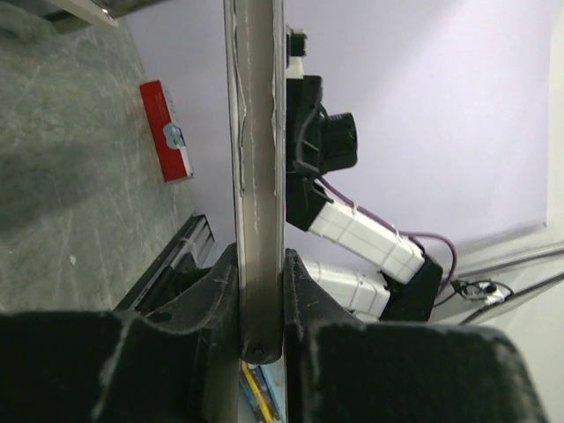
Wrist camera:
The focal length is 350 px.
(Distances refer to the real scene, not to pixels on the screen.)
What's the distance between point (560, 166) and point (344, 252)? 0.593 m
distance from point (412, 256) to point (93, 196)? 0.432 m
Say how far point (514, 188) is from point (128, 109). 0.909 m
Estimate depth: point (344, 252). 0.853 m
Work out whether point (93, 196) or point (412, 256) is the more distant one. point (412, 256)
